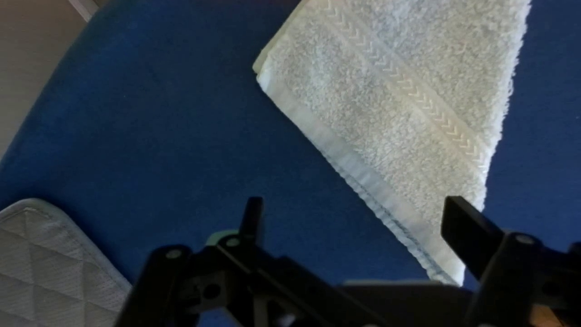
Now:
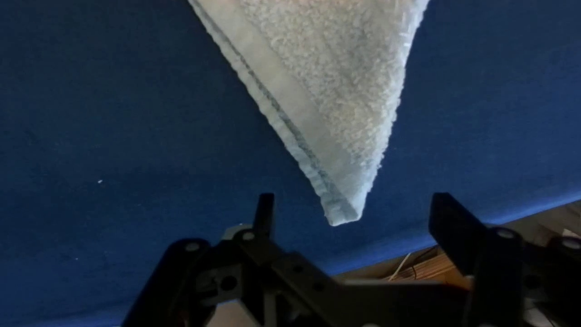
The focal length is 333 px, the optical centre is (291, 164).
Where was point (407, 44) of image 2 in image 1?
[486, 165]
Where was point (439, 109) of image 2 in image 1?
[517, 200]
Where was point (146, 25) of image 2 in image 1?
[294, 167]
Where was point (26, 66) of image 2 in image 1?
[216, 199]
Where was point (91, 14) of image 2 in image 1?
[258, 165]
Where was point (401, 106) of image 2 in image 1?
[485, 200]
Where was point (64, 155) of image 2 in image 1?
hidden
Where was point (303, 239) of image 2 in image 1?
hidden
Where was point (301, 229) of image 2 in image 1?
hidden
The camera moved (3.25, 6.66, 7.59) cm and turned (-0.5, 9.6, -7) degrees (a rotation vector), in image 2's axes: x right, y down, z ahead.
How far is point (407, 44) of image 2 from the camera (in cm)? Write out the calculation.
In image 1: (486, 165)
Lens distortion: small
With the camera's turn undone = (486, 165) rotated by (0.5, -9.6, 7) degrees = (416, 181)
Parallax in y = 181 - 44 = 137 px
Pixels from centre = 181 - 164 = 17 px
Depth = (focal length * move down - pixels from centre * move ahead) / parallax = (333 * 6.66 - 17 * 7.59) / 137 = (2217.78 - 129.03) / 137 = 2088.75 / 137 = 15.2 cm
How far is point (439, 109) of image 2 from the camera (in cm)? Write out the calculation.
In image 1: (517, 200)
Lens distortion: small
With the camera's turn undone = (517, 200) rotated by (0.5, -9.6, 7) degrees = (438, 216)
Parallax in y = 216 - 109 = 107 px
Pixels from centre = 216 - 164 = 52 px
Depth = (focal length * move down - pixels from centre * move ahead) / parallax = (333 * 6.66 - 52 * 7.59) / 107 = (2217.78 - 394.68) / 107 = 1823.1 / 107 = 17.0 cm
